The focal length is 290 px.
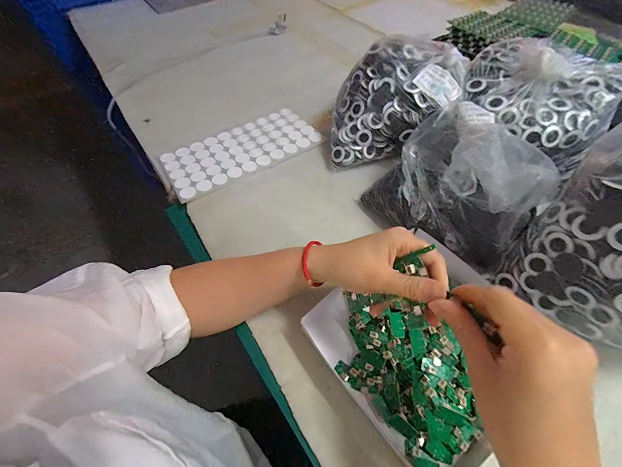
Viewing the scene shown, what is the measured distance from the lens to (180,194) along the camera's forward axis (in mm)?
494

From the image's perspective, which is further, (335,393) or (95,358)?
(335,393)

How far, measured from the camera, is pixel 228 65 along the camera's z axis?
0.74 metres

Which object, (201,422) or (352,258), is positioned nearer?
(352,258)

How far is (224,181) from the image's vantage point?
1.678 ft

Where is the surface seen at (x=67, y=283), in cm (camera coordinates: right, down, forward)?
(-24.4, 5.0, 29.5)

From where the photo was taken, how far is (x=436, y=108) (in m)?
0.43

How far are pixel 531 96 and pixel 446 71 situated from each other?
12.2cm

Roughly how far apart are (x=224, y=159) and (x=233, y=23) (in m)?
0.48

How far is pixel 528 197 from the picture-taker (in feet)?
1.15

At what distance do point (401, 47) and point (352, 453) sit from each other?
21.42 inches

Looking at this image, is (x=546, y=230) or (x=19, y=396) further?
(x=546, y=230)

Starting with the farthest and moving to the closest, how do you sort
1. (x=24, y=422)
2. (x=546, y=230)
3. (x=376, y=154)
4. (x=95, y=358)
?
(x=376, y=154) → (x=546, y=230) → (x=95, y=358) → (x=24, y=422)

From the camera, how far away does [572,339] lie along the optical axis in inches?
6.67

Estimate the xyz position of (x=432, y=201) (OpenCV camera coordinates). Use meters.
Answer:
(0.176, -0.046, 0.425)

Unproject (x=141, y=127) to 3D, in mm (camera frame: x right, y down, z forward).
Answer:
(-378, -235, 655)

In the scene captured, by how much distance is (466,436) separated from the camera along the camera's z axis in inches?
11.60

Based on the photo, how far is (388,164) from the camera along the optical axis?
1.724ft

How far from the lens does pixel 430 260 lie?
265mm

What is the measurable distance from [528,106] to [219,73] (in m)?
0.68

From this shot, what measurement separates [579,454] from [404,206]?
30.3cm

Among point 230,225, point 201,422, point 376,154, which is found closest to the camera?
point 201,422

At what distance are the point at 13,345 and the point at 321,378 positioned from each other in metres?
0.28
